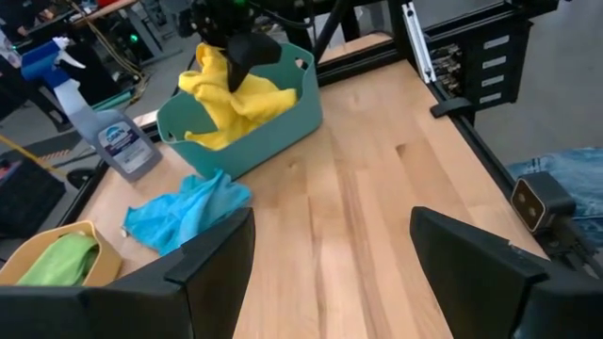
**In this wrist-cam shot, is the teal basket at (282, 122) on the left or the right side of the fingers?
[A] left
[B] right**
[A]

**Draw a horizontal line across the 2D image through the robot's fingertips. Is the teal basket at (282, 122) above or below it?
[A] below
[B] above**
[B]

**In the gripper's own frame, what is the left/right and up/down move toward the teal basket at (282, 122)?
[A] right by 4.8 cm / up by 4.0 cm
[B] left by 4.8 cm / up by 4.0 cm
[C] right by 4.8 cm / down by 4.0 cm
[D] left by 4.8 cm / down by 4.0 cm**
[D]

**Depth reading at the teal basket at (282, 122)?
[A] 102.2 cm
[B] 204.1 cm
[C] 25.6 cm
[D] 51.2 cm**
[D]

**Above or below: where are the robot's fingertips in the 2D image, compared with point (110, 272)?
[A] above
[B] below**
[A]

